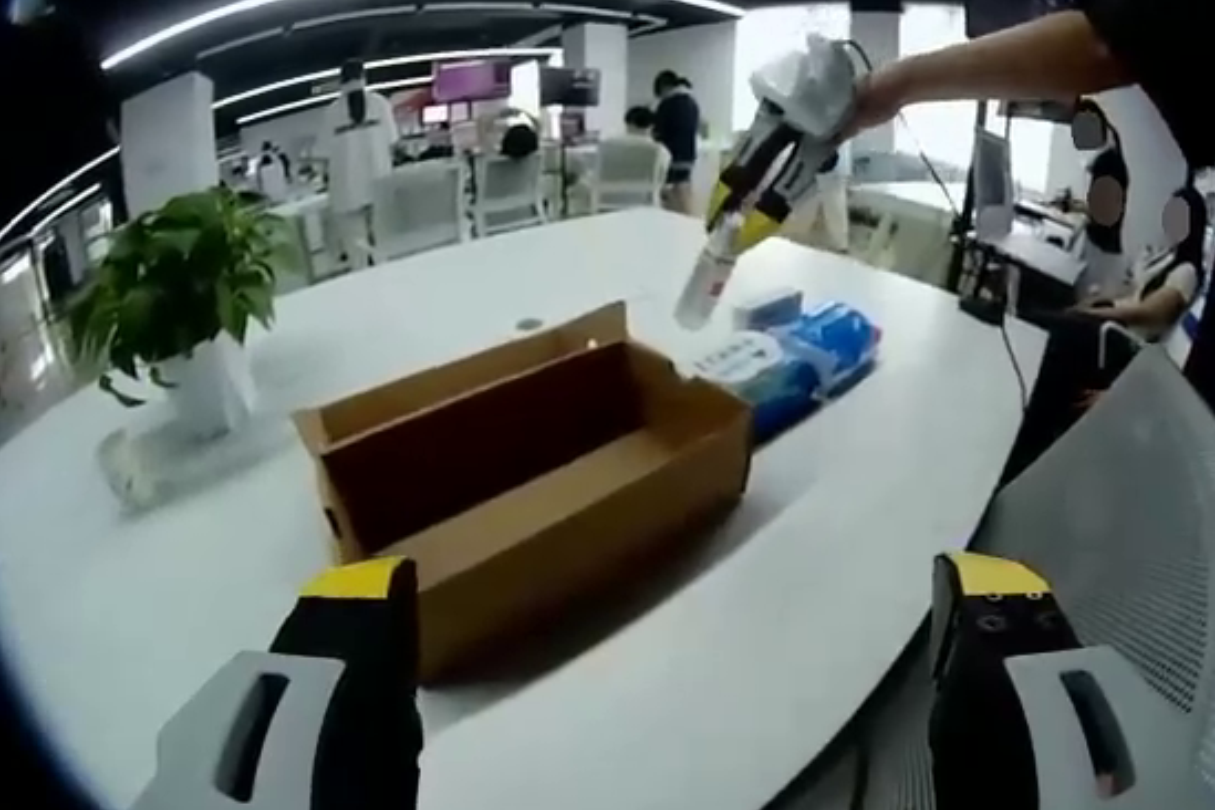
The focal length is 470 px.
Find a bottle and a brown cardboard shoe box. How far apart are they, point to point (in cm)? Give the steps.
Bottle: at (715, 266), depth: about 42.0 cm
Brown cardboard shoe box: at (538, 468), depth: about 39.5 cm
Difference across the image: about 23.9 cm
Depth difference = 42.0 - 39.5 = 2.5 cm
Straight-line distance = sqrt(difference across the image^2 + depth difference^2) = sqrt(23.9^2 + 2.5^2) = 24.0 cm
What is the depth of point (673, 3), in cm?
504.5
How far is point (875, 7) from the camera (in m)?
3.884
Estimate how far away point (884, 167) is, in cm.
426.4
